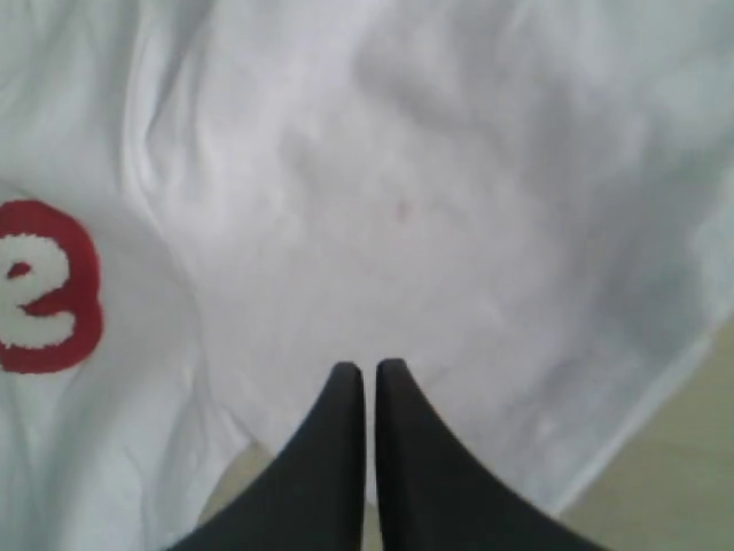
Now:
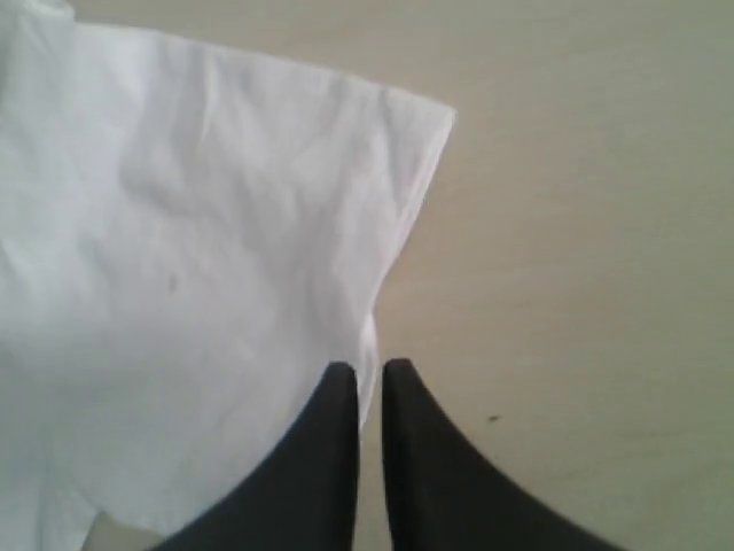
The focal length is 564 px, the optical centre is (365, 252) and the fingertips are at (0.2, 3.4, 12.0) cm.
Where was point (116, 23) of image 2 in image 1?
out of view
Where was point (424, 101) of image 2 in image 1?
out of view
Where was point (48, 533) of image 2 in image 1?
[182, 450]
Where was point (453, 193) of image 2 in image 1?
out of view
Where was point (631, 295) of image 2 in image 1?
out of view
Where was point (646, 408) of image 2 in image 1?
out of view
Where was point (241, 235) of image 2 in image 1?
[522, 168]
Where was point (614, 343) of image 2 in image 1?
out of view
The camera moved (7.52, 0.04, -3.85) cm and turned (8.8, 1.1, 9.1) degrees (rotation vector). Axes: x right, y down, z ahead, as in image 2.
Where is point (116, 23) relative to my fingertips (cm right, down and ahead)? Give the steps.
Match in image 1: out of view, so can't triangulate
Depth by eye ≈ 20.0 cm
Right of the camera ≈ -8.7 cm
Down from the camera ≈ -8.0 cm
From the fingertips = (right, down, depth) - fingertips = (-8.7, -8.0, 20.0) - (0.2, 3.4, 12.0) = (-8.9, -11.4, 8.0) cm
Between the fingers? no
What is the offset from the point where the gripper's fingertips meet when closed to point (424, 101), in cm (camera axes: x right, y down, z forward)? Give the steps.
Match in image 1: out of view, so can't triangulate
Depth by eye ≈ 15.7 cm
Right of the camera = (x - centre x) × depth / focal length = (424 - 365) × 15.7 / 564 = 1.6 cm
Down from the camera = (y - centre y) × depth / focal length = (101 - 252) × 15.7 / 564 = -4.2 cm
From the fingertips = (right, down, depth) - fingertips = (1.6, -4.2, 15.7) - (0.2, 3.4, 12.0) = (1.4, -7.6, 3.7) cm
Between the fingers? no
